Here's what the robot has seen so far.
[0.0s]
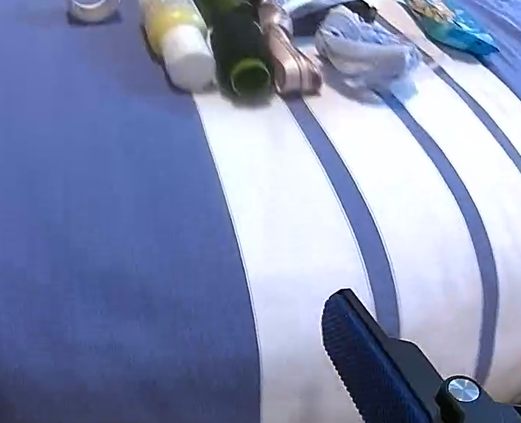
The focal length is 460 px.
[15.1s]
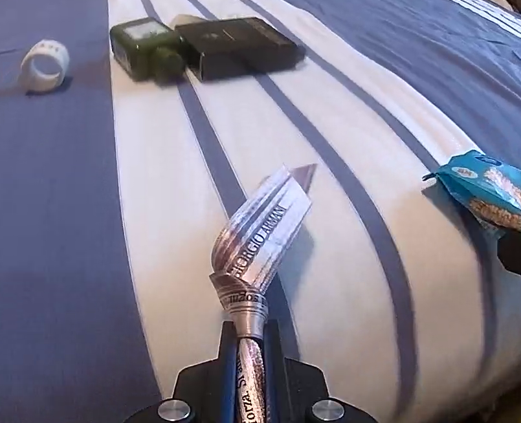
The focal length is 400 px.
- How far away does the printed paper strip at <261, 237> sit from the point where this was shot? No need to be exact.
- Depth: 13 cm.
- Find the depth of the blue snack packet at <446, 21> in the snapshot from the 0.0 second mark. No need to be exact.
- It's about 27 cm away.
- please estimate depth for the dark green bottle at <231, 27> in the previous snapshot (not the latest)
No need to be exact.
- It's about 21 cm away.
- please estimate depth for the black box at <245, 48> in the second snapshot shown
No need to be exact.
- Its depth is about 25 cm.
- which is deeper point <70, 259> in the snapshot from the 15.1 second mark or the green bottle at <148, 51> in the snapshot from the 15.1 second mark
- The green bottle at <148, 51> in the snapshot from the 15.1 second mark is further.
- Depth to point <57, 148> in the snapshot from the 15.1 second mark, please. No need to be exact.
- It's roughly 19 cm from the lens.
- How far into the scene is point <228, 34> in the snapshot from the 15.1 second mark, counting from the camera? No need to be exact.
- I'd estimate 27 cm.
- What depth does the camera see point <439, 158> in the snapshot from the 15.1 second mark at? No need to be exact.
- Its depth is about 20 cm.
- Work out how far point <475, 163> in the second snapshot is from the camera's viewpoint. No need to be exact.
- It's about 16 cm away.
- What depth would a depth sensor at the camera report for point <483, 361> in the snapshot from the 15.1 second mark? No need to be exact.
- Point <483, 361> in the snapshot from the 15.1 second mark sits about 17 cm away.
